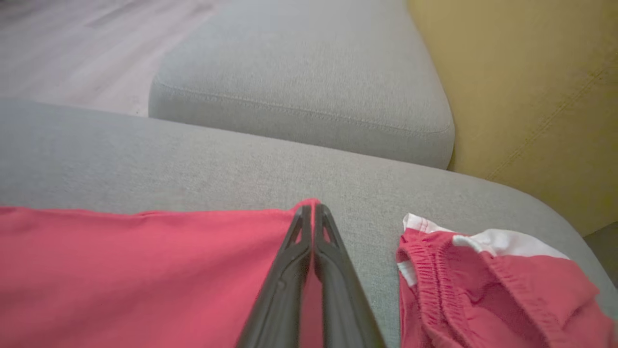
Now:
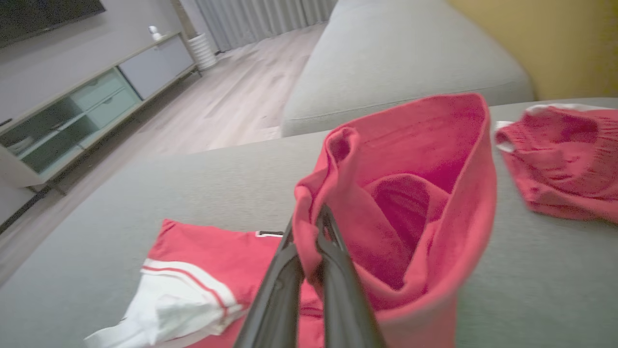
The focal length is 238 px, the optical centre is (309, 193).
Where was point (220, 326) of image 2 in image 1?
out of view
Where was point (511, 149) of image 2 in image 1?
[411, 278]
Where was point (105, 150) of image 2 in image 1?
out of view
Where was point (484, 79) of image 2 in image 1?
[411, 118]
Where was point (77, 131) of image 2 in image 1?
out of view
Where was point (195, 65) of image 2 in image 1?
out of view
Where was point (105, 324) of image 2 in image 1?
out of view
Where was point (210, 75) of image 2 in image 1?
out of view
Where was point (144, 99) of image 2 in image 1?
out of view
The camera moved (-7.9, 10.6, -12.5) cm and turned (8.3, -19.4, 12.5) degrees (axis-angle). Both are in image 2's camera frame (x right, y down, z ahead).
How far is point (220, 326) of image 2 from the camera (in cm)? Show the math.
Match in image 1: out of view, so can't triangulate
Estimated depth: about 19.7 cm
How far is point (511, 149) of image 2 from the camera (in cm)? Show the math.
Match in image 1: (411, 278)
Lens distortion: small
With the camera's turn undone = (411, 278) rotated by (-8.3, 19.4, -12.5) degrees = (569, 306)
Parallax in y = 306 - 149 = 157 px
Pixels from centre = 306 - 193 = 113 px
Depth = (focal length * move down - pixels from centre * move ahead) / parallax = (238 * 10.6 - 113 * (-12.5)) / 157 = (2522.8 - (-1412.5)) / 157 = 3935.3 / 157 = 25.1 cm
